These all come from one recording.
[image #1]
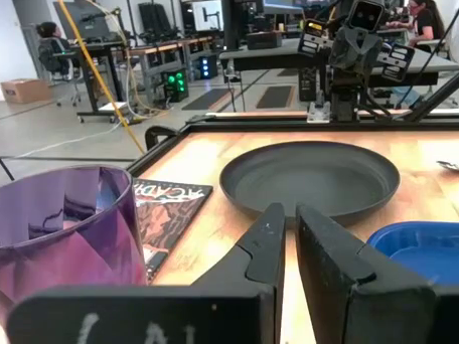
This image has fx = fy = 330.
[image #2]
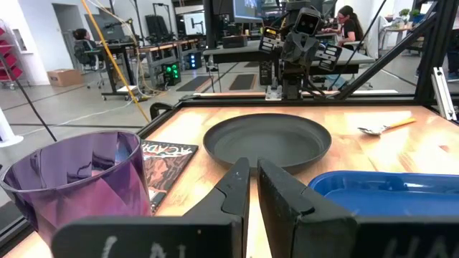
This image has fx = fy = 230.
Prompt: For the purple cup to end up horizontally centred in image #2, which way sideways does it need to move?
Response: Right

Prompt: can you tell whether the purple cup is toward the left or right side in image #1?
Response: Left

